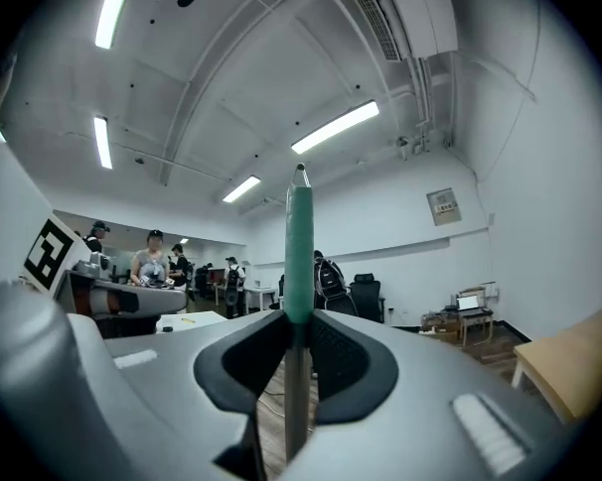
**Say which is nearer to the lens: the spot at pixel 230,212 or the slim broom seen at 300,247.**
Closer: the slim broom seen at 300,247

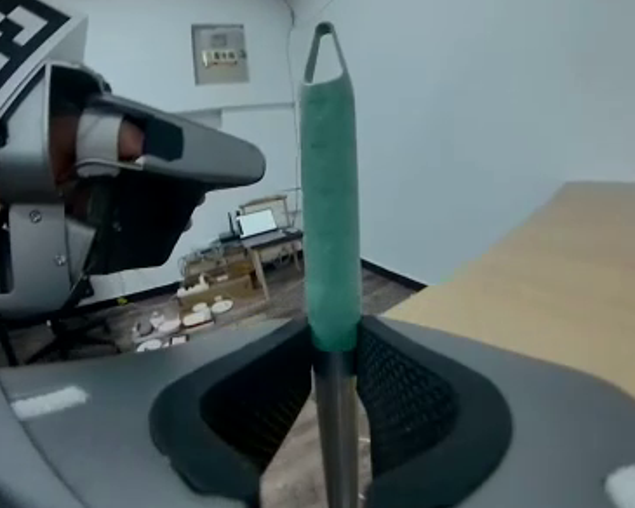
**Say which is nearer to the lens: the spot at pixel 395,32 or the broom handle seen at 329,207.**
Closer: the broom handle seen at 329,207

